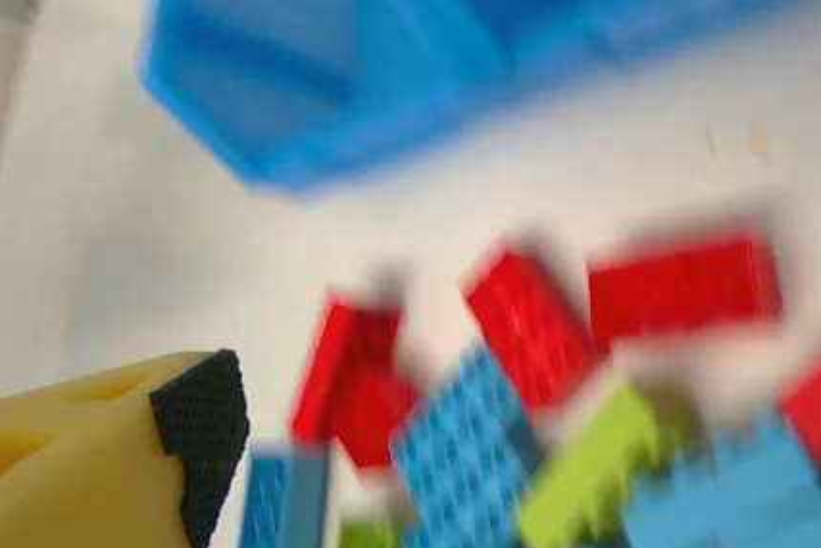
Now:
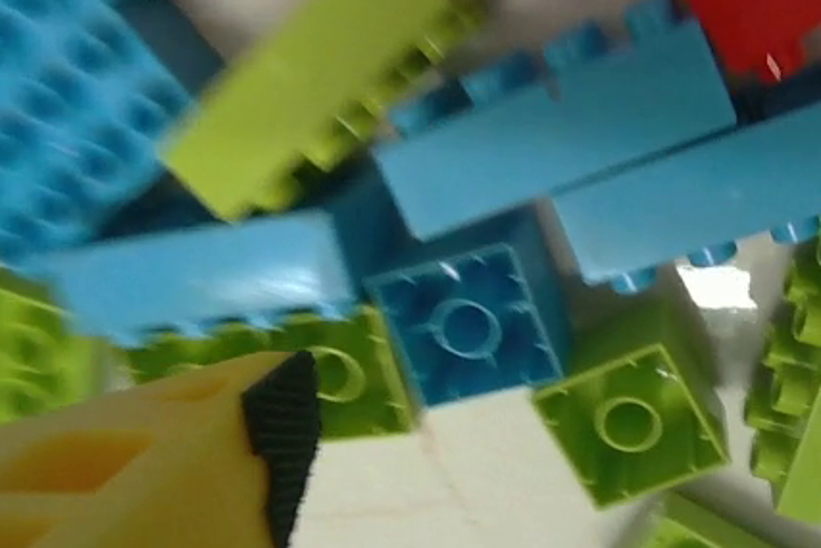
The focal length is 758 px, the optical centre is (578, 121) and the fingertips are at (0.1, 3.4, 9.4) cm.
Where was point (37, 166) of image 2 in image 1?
[454, 533]
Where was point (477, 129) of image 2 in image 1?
[676, 504]
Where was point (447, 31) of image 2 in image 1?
[662, 440]
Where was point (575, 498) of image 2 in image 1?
out of view
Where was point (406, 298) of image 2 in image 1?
out of view
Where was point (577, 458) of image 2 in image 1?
out of view
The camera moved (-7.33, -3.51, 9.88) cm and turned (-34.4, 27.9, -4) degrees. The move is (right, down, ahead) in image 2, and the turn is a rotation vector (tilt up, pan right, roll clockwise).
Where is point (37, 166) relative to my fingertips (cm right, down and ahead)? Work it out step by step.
Same point in image 1: (454, 533)
Lens distortion: small
With the camera's turn undone = (454, 533) rotated by (34.4, -27.9, 4) degrees = (26, 42)
Disparity in y = 42 − 166 = -124 px
Pixels from centre = 42 − 121 = -79 px
Depth = (focal length × move down − pixels from centre × move ahead) / disparity = (758 × (-3.51) − (-79) × 9.88) / (-124) = (-2660.58 − (-780.52)) / (-124) = -1880.06 / (-124) = 15.2 cm
Right of the camera ≈ -11.0 cm
Down from the camera ≈ 0.9 cm
From the fingertips = (right, down, depth) − fingertips = (-11.0, 0.9, 15.2) − (0.1, 3.4, 9.4) = (-11.1, -2.5, 5.8) cm
Would closing now pinch that exact spot? no
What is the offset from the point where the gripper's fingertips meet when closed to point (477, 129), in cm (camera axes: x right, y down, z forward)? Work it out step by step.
Same point in image 1: (676, 504)
Lens distortion: small
With the camera's turn undone = (676, 504) rotated by (34.4, -27.9, 4) degrees = (281, 12)
Disparity in x = 281 − 477 = -196 px
Pixels from centre = 281 − 578 = -297 px
Depth = (focal length × move right − pixels from centre × move ahead) / disparity = (758 × (-7.33) − (-297) × 9.88) / (-196) = (-5556.14 − (-2934.36)) / (-196) = -2621.78 / (-196) = 13.4 cm
Right of the camera = (x − centre x) × depth / focal length = (477 − 578) × 13.4 / 758 = -1.8 cm
Down from the camera = (y − centre y) × depth / focal length = (129 − 121) × 13.4 / 758 = 0.1 cm
From the fingertips = (right, down, depth) − fingertips = (-1.8, 0.1, 13.4) − (0.1, 3.4, 9.4) = (-1.9, -3.3, 4.0) cm
Would closing now pinch that exact spot? no
